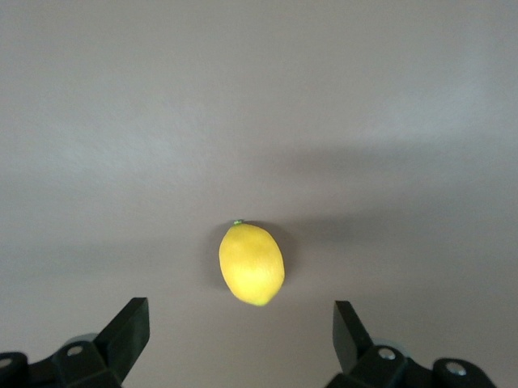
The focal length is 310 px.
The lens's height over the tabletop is 316 mm.
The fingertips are 162 mm off the tabletop.
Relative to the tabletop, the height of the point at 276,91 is 0 mm.
